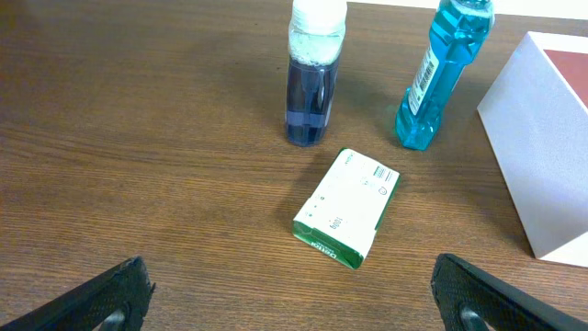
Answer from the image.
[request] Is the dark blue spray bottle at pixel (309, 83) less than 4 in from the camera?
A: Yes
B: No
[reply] B: No
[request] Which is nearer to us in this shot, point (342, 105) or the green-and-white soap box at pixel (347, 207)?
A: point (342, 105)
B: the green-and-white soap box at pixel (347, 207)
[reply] B: the green-and-white soap box at pixel (347, 207)
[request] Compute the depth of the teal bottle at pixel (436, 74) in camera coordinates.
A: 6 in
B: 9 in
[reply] B: 9 in
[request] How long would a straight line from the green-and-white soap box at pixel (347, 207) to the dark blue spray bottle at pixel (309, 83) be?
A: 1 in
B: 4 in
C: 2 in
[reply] B: 4 in
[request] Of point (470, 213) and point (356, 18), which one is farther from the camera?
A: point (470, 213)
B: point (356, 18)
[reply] B: point (356, 18)
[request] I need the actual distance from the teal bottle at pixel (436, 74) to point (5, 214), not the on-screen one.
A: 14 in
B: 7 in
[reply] A: 14 in
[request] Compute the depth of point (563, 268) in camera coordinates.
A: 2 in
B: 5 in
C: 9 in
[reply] C: 9 in
